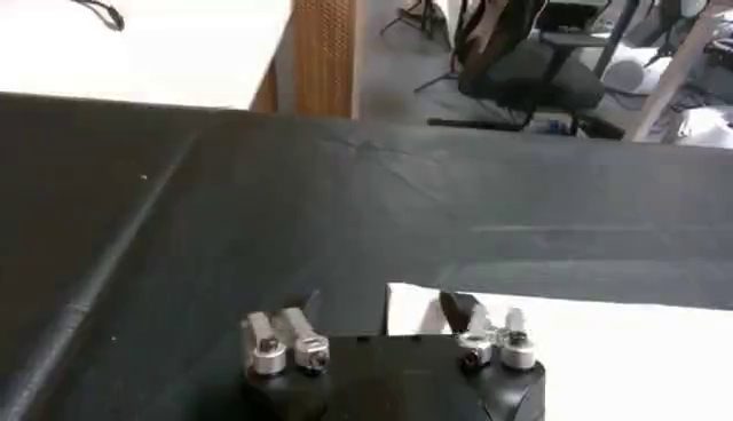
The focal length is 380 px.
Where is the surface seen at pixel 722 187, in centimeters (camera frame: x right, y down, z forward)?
(33.0, -2.2, 34.7)

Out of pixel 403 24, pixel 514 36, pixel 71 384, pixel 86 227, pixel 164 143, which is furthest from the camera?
pixel 403 24

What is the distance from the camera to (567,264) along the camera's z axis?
26.8 cm

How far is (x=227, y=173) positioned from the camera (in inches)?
12.37

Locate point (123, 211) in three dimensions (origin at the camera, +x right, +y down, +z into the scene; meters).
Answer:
(-0.175, 0.000, 0.273)

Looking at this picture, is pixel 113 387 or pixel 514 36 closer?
pixel 113 387

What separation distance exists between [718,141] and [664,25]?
118.1 cm

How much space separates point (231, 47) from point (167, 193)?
1.062 ft

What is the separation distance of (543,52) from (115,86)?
1.302 m

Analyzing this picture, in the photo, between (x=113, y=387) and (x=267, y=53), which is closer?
(x=113, y=387)

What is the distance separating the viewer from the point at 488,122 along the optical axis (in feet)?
6.781

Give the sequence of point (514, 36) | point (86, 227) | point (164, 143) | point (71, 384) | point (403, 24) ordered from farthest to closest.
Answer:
point (403, 24)
point (514, 36)
point (164, 143)
point (86, 227)
point (71, 384)

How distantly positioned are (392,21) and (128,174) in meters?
3.447

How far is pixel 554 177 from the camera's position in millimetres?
342

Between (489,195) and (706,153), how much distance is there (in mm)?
260

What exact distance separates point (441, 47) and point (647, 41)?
1.331 metres

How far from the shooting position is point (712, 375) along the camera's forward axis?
215mm

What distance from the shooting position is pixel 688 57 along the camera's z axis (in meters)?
1.379

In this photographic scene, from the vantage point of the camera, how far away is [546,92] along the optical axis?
1315 mm

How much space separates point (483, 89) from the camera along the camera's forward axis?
1.379 metres

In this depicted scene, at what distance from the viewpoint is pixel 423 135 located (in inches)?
14.81

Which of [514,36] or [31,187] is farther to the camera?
[514,36]

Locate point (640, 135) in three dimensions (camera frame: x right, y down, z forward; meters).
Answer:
(1.143, -0.311, 1.548)
